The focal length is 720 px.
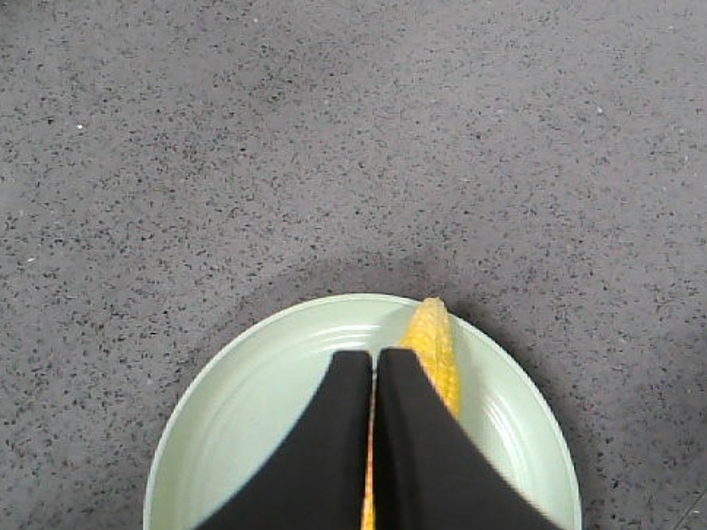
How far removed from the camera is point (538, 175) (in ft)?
1.435

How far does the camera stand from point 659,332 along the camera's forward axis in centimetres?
40.1

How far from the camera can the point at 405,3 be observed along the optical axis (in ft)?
1.597

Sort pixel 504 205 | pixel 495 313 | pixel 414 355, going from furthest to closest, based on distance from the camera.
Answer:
pixel 504 205 → pixel 495 313 → pixel 414 355

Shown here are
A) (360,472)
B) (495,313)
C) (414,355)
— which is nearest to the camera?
(360,472)

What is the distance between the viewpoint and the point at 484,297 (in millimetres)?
406

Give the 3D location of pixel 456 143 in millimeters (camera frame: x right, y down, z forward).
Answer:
(64, -75, 445)

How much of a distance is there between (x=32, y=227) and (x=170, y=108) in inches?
4.17

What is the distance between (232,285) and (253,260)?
1.8 cm

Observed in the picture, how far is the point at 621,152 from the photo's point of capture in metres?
0.445

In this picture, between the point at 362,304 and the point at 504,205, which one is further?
the point at 504,205

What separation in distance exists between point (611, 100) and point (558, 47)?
5.1 cm

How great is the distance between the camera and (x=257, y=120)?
447 millimetres

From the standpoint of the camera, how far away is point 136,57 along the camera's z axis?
462 millimetres

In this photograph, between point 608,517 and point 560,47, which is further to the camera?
point 560,47

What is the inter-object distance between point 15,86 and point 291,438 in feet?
1.424

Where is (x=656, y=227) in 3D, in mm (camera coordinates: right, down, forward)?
(181, -23, 426)

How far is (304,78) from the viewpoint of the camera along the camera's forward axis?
1.510ft

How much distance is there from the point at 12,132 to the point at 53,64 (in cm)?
5.2

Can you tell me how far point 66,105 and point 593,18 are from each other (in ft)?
1.150

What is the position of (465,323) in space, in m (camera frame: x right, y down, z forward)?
(0.057, 0.030, 0.369)

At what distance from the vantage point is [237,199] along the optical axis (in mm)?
425

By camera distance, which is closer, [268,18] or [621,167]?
[621,167]
